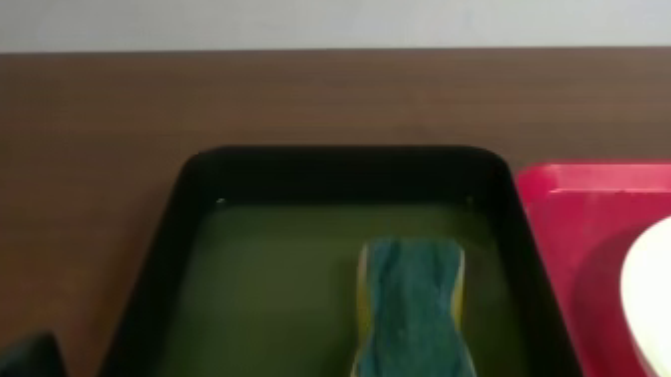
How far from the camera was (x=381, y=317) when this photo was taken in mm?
297

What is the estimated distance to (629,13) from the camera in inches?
23.76

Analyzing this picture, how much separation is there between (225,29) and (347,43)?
4.53 inches

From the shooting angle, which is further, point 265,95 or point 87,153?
point 265,95

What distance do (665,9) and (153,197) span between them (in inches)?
19.95

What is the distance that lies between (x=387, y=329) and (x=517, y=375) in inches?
2.52

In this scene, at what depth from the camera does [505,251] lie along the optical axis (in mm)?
354

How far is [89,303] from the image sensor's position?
35.0 centimetres

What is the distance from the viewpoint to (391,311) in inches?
11.75

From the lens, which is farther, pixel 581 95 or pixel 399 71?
pixel 399 71

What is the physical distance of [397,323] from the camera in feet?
0.96

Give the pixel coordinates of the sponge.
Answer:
(415, 335)

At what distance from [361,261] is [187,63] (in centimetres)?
33.9

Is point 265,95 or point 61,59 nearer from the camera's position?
point 265,95

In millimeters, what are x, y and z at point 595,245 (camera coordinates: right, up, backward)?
(151, -33, -370)

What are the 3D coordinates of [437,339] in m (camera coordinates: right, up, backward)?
(0.045, -0.065, -0.286)

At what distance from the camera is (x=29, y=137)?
0.49 m

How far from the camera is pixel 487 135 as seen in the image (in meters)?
0.48
